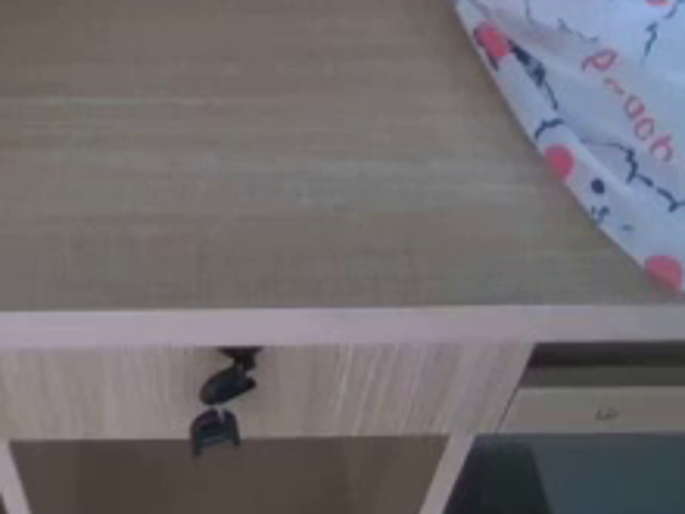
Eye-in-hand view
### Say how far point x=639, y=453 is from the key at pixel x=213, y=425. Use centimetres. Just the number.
82.6

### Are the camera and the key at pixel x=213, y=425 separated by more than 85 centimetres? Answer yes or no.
No

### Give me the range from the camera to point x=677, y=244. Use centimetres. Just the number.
45.2

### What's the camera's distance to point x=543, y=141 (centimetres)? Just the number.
49.0

